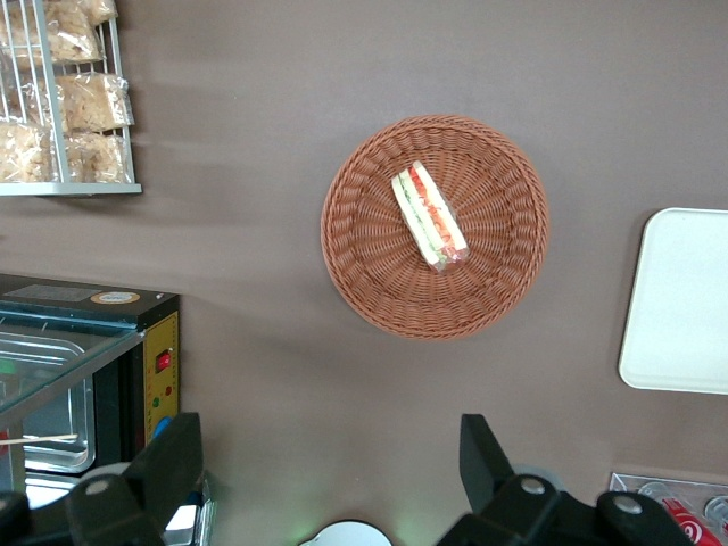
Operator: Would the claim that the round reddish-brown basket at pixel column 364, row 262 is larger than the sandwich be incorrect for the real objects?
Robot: No
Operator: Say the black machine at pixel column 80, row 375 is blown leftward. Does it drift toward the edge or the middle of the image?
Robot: The edge
